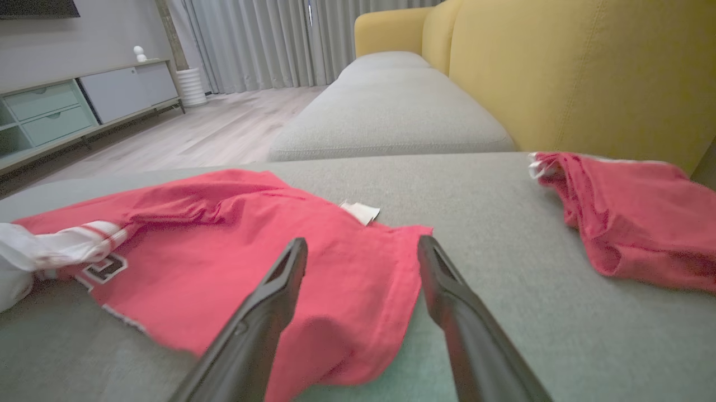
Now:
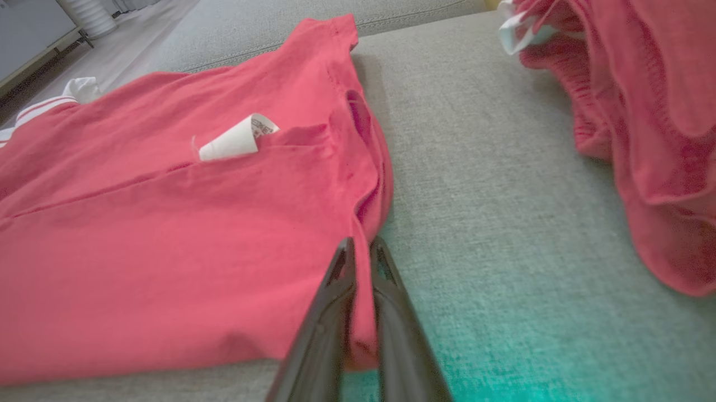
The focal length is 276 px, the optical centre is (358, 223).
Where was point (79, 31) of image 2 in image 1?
[178, 100]
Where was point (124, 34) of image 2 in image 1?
[212, 109]
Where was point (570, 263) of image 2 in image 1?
[560, 263]
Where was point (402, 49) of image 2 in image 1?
[469, 166]
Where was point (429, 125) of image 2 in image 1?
[490, 204]
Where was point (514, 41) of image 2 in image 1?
[535, 173]
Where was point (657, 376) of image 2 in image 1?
[597, 302]
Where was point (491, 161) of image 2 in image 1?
[523, 223]
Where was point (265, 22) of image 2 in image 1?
[364, 132]
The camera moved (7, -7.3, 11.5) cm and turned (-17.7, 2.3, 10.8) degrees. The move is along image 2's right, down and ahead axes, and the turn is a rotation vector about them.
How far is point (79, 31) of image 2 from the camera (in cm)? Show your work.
Match in image 1: (178, 100)
Lens distortion: too large to triangulate
Estimated depth: about 198.7 cm
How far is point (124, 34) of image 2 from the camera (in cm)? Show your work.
Match in image 1: (212, 109)
Lens distortion: too large to triangulate
Estimated depth: about 209.7 cm
